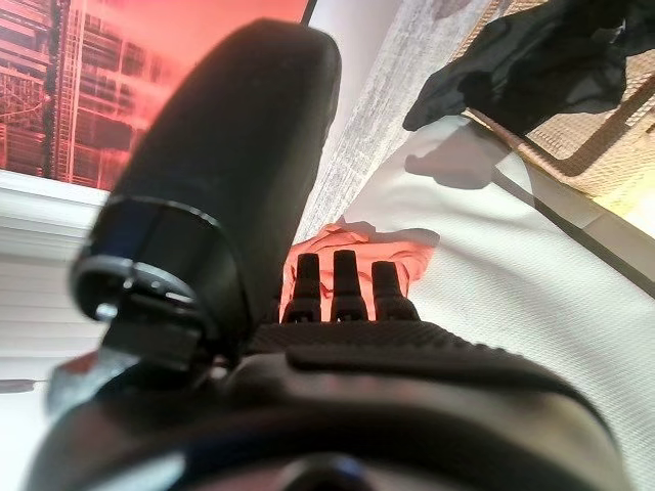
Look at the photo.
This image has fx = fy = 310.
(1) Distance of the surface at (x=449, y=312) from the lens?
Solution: Roughly 36.9 centimeters from the viewpoint.
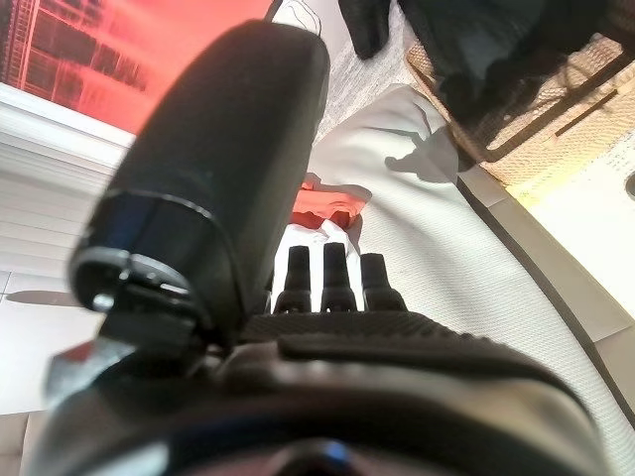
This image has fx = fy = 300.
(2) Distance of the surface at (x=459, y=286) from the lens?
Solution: Roughly 37.7 centimeters from the viewpoint.
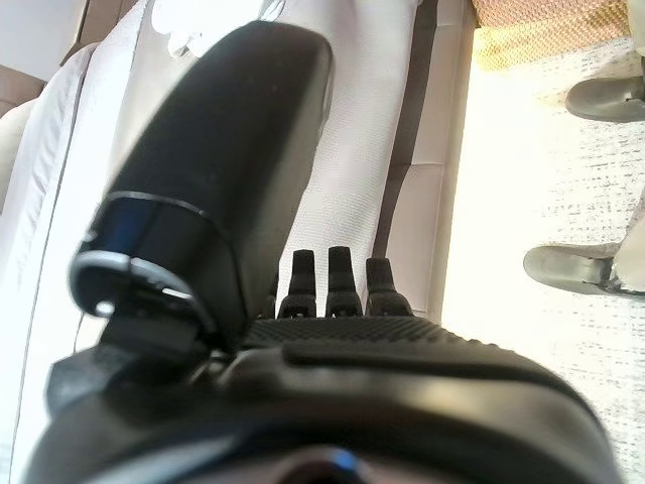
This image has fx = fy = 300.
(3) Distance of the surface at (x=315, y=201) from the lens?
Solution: Roughly 41.8 centimeters from the viewpoint.
